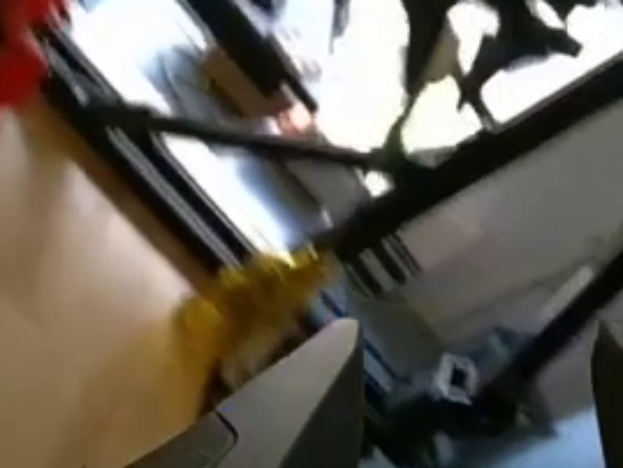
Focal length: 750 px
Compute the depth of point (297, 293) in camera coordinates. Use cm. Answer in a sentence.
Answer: That's 67.3 cm.
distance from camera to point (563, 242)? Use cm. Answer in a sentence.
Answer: It's 323.8 cm away.
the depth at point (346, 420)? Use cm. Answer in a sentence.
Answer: I'd say 9.1 cm.
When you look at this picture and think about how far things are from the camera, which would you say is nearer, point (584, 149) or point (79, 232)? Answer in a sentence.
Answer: Point (79, 232) is the nearer one.
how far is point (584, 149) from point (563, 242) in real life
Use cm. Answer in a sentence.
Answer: They're about 42.3 cm apart.
